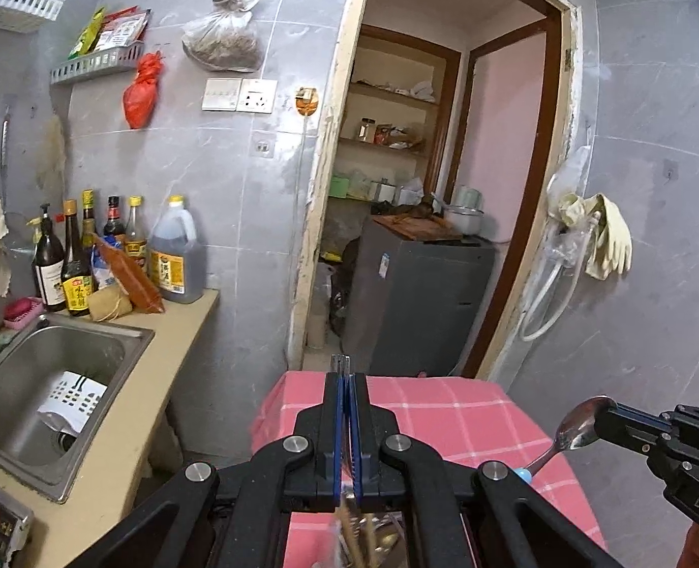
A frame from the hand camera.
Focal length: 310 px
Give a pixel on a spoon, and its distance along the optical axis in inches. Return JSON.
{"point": [584, 423], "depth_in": 5}
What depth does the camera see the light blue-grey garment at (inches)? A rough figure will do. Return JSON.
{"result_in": null}
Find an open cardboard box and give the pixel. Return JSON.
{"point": null}
